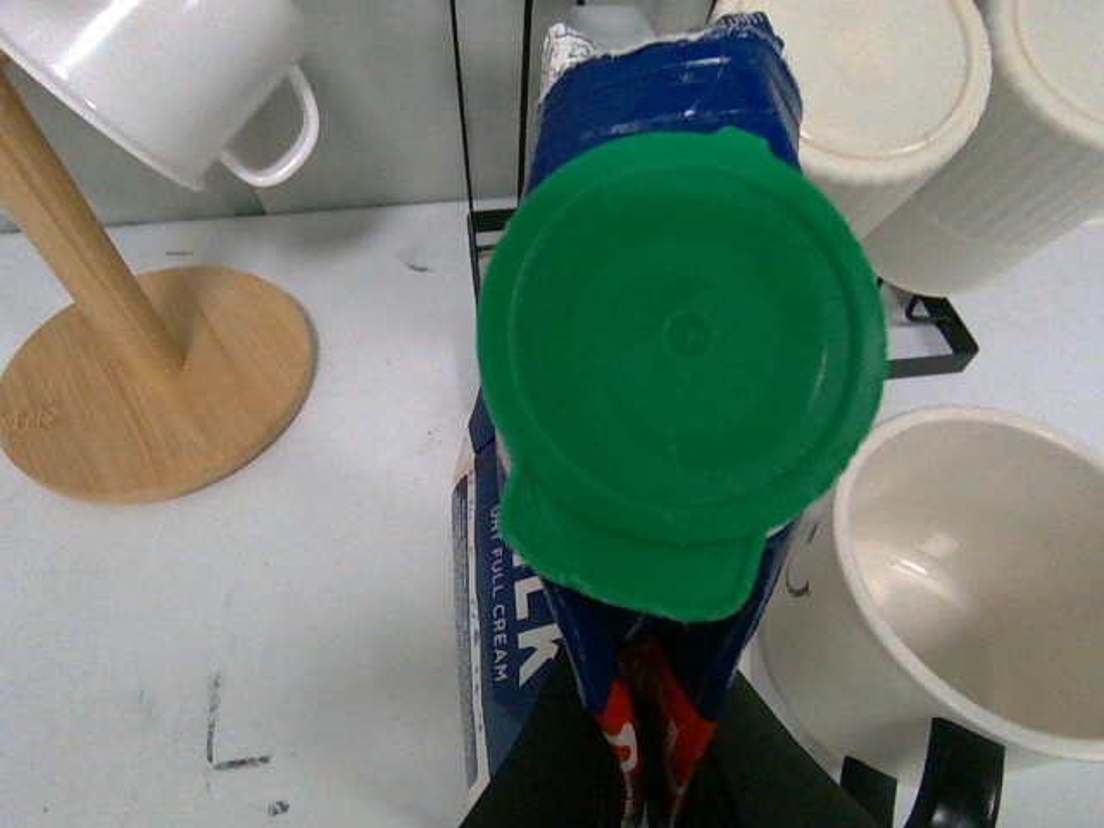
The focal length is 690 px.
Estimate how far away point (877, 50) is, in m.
0.172
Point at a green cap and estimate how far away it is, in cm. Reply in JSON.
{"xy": [682, 354], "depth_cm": 5.8}
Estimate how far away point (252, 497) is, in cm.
26.7
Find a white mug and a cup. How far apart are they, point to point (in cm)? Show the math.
White mug: pixel (156, 78), depth ~ 19.2 cm
Cup: pixel (966, 570), depth ~ 23.6 cm
Gap across the image ~ 29.4 cm
Depth gap = 23.6 - 19.2 = 4.4 cm
Distance = sqrt(gap across the image**2 + depth gap**2) = sqrt(29.4**2 + 4.4**2) = 29.7 cm
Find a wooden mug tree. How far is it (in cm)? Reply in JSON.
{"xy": [156, 380], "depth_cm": 27.8}
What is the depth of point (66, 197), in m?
0.216
